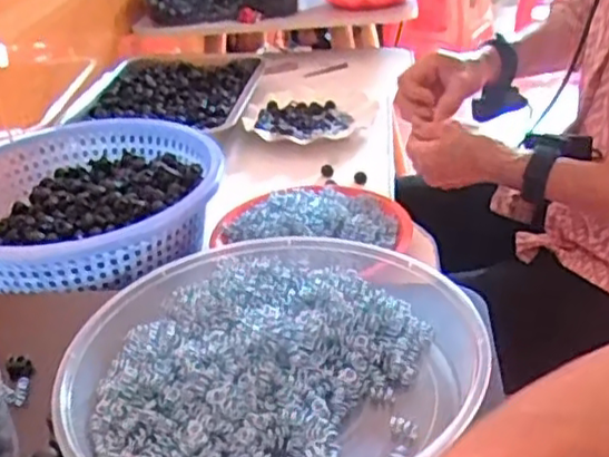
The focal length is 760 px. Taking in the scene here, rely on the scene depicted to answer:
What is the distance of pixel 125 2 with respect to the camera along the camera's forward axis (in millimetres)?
1341

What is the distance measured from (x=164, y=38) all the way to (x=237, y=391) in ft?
3.54

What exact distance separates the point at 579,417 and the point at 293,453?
0.17 metres

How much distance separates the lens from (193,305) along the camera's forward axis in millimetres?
478

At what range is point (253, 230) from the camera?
29.06 inches

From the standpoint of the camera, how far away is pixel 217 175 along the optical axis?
761mm

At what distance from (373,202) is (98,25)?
0.80 meters

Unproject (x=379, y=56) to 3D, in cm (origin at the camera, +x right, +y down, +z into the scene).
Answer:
(13.9, -32.1, 141.4)

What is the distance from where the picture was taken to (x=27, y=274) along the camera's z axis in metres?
0.64

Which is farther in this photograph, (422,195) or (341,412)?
(422,195)

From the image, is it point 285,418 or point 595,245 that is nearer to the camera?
point 285,418

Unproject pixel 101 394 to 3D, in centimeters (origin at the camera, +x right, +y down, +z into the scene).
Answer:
(-11.8, 9.6, 44.3)

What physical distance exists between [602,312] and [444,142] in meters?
0.25

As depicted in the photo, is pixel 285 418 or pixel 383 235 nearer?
pixel 285 418

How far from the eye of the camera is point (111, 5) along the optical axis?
52.64 inches

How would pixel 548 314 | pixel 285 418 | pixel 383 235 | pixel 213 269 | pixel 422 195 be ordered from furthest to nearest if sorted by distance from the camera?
pixel 422 195, pixel 548 314, pixel 383 235, pixel 213 269, pixel 285 418

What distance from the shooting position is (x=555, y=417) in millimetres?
274

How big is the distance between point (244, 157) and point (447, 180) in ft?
0.95

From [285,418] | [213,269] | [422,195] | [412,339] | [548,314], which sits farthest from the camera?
[422,195]

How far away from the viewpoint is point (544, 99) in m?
1.00

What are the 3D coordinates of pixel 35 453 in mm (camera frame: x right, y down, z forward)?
(-145, 121, 410)

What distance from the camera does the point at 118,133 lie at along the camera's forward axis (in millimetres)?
869

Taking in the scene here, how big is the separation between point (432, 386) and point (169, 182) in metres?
0.39
